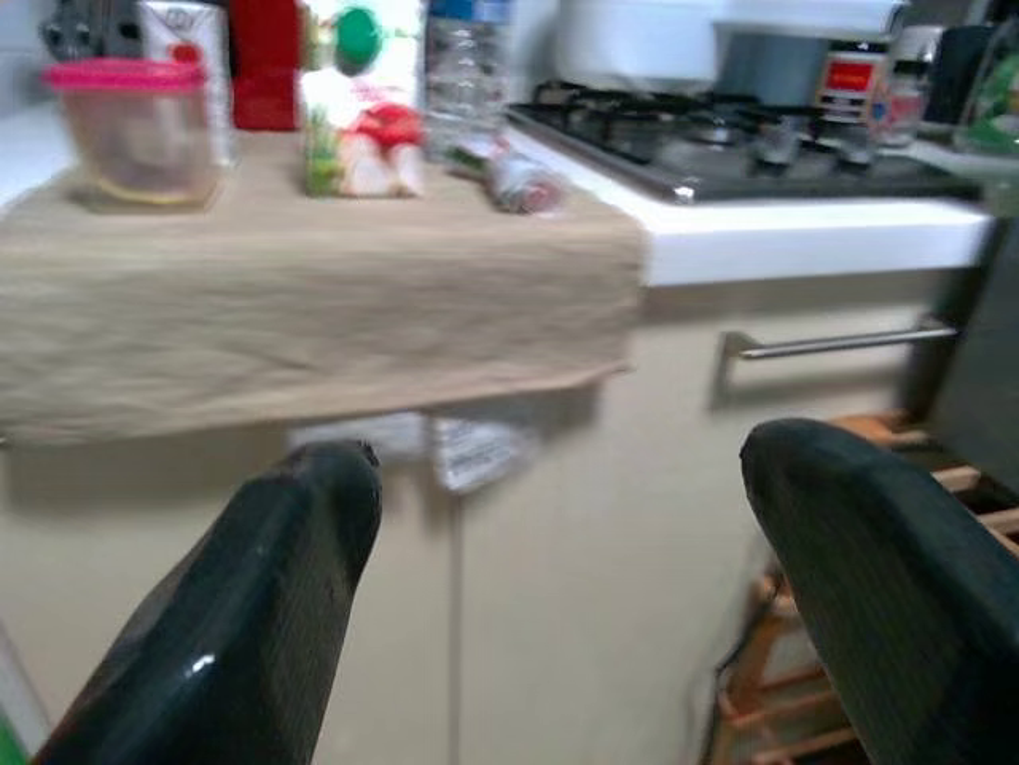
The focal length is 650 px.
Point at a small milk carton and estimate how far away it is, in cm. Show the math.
Location: (362, 131)
Edge pixels: (300, 98), (416, 98)
Size in the image = 416 - 300 = 116 px
Actual size ≈ 6.3 cm
Depth = focal length * actual size / size in the image = 650 * 6.3 / 116 = 35.3 cm
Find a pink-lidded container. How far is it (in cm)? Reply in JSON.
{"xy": [132, 110], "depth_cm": 29.8}
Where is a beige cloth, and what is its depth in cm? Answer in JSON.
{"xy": [277, 303], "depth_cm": 30.4}
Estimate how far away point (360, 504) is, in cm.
9.1
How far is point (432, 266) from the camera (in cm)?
32.4
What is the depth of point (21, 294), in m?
0.269
